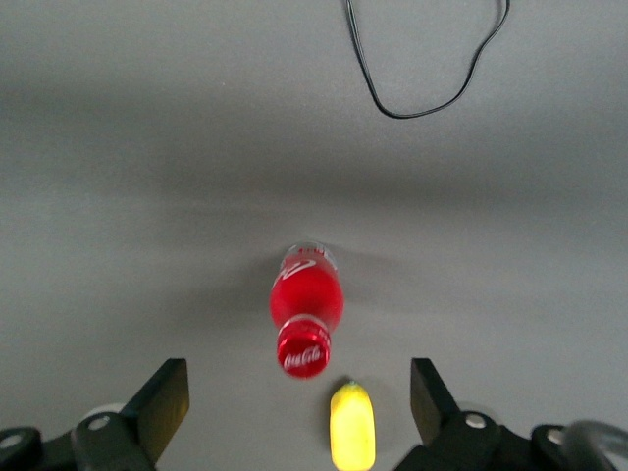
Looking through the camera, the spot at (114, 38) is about 0.33 meters away.
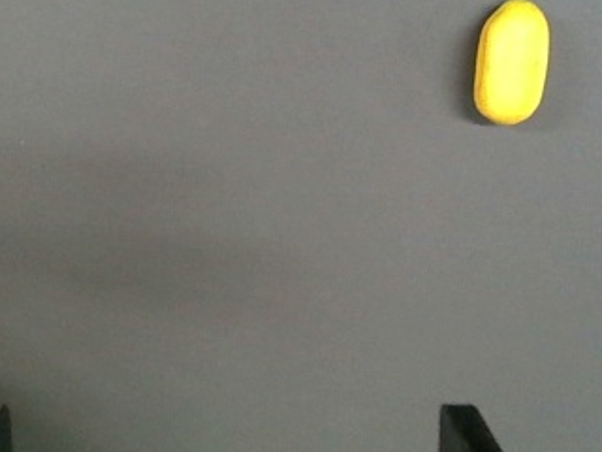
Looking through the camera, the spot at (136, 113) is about 0.55 meters away.
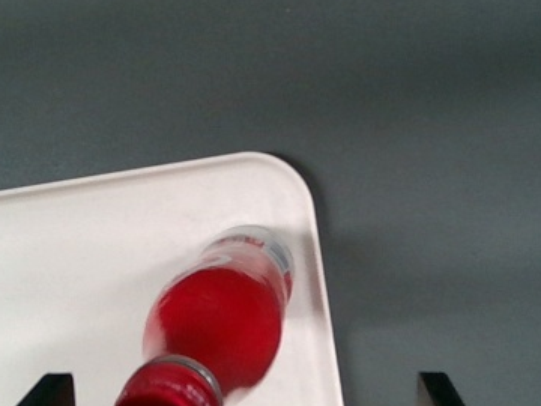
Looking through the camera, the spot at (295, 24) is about 0.31 meters away.
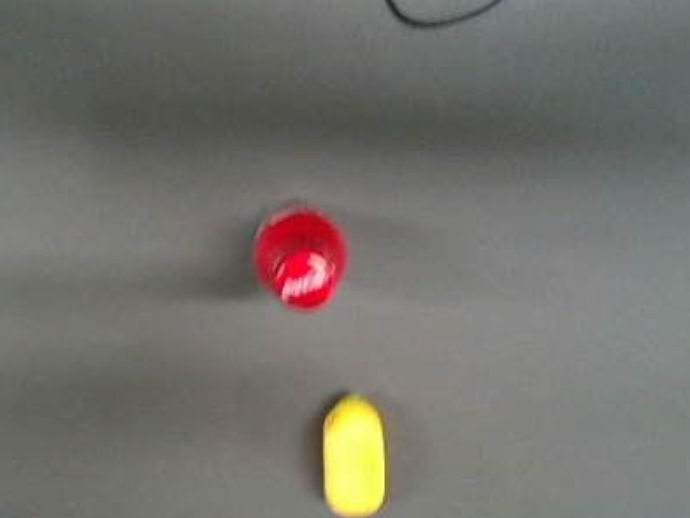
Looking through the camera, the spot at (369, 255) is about 0.49 meters away.
